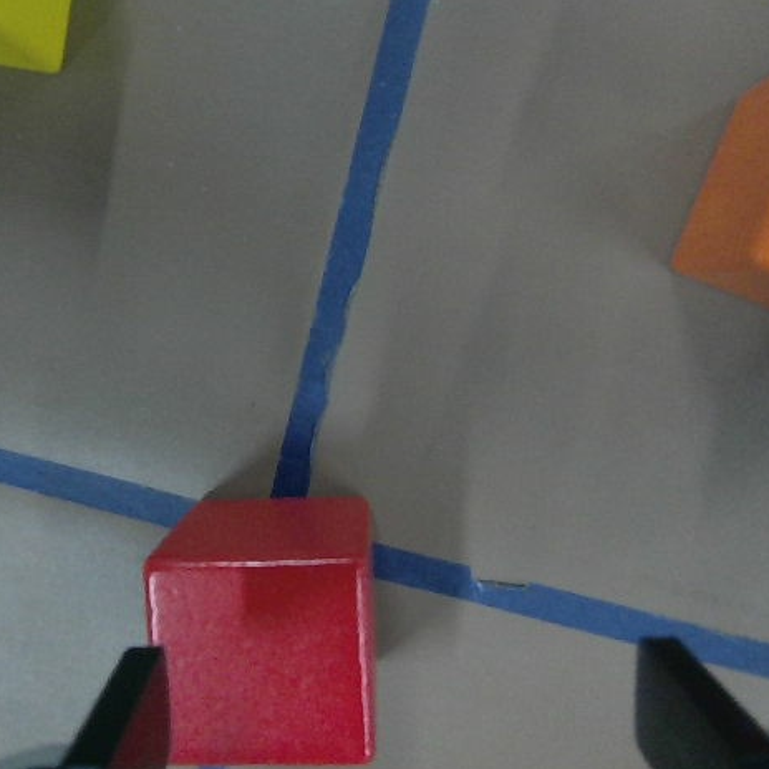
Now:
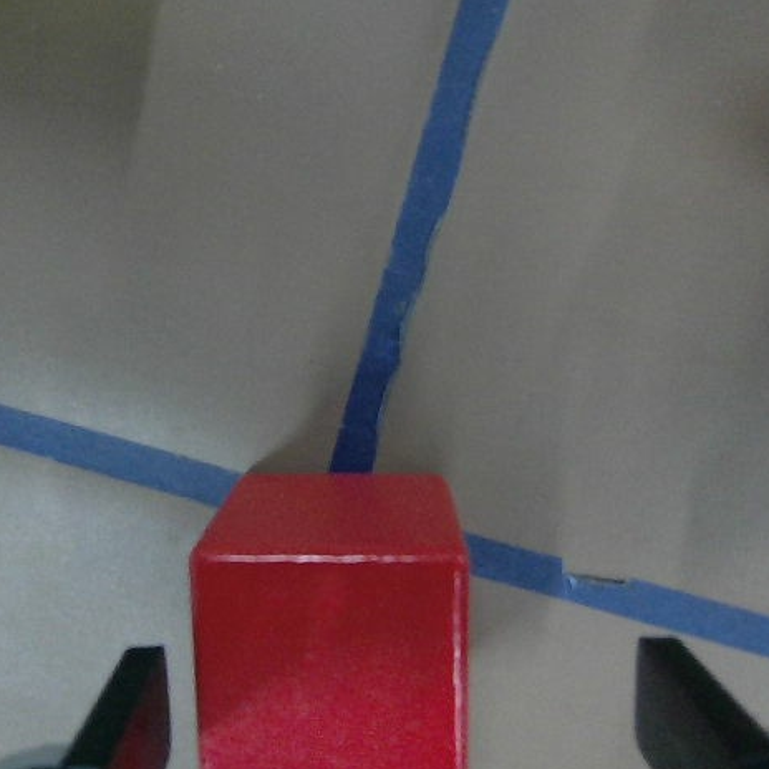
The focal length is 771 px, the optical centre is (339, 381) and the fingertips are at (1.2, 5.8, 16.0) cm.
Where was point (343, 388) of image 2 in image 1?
[281, 427]
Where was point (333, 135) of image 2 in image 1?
[265, 218]
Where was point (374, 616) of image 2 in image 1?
[295, 610]
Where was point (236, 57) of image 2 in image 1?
[184, 157]
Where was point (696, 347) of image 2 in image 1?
[571, 386]
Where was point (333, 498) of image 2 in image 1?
[271, 516]
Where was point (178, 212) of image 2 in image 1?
[139, 284]
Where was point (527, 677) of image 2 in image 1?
[445, 669]
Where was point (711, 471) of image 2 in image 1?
[591, 489]
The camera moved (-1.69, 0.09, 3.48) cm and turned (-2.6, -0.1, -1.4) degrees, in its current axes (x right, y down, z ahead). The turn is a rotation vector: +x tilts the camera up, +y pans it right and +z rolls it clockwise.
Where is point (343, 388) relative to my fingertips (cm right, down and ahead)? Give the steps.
In image 1: (281, 427)
Lens distortion: small
With the camera's turn undone = (281, 427) rotated by (2.6, 0.1, 1.4) degrees = (282, 391)
Disparity in x = 282 − 343 = -61 px
Pixels from centre = 282 − 339 = -57 px
Depth = (focal length × move right − pixels from centre × move ahead) ÷ disparity = (771 × (-1.69) − (-57) × 3.48) ÷ (-61) = (-1302.99 − (-198.36)) ÷ (-61) = -1104.63 ÷ (-61) = 18.1 cm
Right of the camera = (x − centre x) × depth ÷ focal length = (343 − 339) × 18.1 ÷ 771 = 0.1 cm
Down from the camera = (y − centre y) × depth ÷ focal length = (388 − 381) × 18.1 ÷ 771 = 0.2 cm
From the fingertips = (right, down, depth) − fingertips = (0.1, 0.2, 18.1) − (1.2, 5.8, 16.0) = (-1.1, -5.6, 2.1) cm
Between the fingers? no
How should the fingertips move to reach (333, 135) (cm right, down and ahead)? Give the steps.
In image 1: (265, 218)
Lens distortion: small
With the camera's turn undone = (265, 218) rotated by (2.6, 0.1, 1.4) degrees = (270, 179)
Disparity in x = 270 − 333 = -63 px
Pixels from centre = 270 − 339 = -69 px
Depth = (focal length × move right − pixels from centre × move ahead) ÷ disparity = (771 × (-1.69) − (-69) × 3.48) ÷ (-63) = (-1302.99 − (-240.12)) ÷ (-63) = -1062.87 ÷ (-63) = 16.9 cm
Right of the camera = (x − centre x) × depth ÷ focal length = (333 − 339) × 16.9 ÷ 771 = -0.1 cm
Down from the camera = (y − centre y) × depth ÷ focal length = (135 − 381) × 16.9 ÷ 771 = -5.4 cm
From the fingertips = (right, down, depth) − fingertips = (-0.1, -5.4, 16.9) − (1.2, 5.8, 16.0) = (-1.3, -11.2, 0.9) cm
Between the fingers? no
